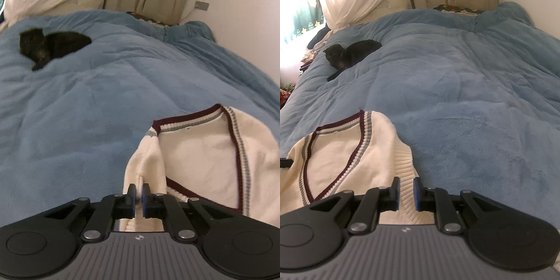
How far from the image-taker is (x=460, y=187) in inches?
6.83

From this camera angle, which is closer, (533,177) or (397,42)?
(533,177)

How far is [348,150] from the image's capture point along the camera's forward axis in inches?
10.39

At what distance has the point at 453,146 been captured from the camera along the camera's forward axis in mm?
209

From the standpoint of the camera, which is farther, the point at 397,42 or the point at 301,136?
the point at 397,42

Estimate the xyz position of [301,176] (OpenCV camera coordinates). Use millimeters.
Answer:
(-241, 75, 252)

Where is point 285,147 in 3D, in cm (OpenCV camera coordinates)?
(-40.9, 2.1, 35.6)

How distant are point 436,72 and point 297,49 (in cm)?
194.9

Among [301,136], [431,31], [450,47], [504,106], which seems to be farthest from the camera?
[431,31]

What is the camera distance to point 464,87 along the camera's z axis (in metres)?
0.29

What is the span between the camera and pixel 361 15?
3.376ft

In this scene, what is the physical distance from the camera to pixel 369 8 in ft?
3.23

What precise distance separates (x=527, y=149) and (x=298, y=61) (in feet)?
7.41

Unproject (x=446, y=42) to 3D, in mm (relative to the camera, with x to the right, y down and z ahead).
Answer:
(113, -396, 550)

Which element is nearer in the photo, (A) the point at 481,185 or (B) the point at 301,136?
(A) the point at 481,185

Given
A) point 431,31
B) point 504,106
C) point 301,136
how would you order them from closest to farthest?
1. point 504,106
2. point 301,136
3. point 431,31

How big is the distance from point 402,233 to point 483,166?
15.3 cm

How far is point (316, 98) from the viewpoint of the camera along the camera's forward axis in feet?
1.73

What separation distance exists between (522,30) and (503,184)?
2.759ft

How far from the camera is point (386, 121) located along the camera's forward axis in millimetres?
238

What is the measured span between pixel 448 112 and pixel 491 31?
888 millimetres

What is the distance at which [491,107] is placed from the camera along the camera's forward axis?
0.24m

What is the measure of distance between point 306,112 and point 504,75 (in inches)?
28.57
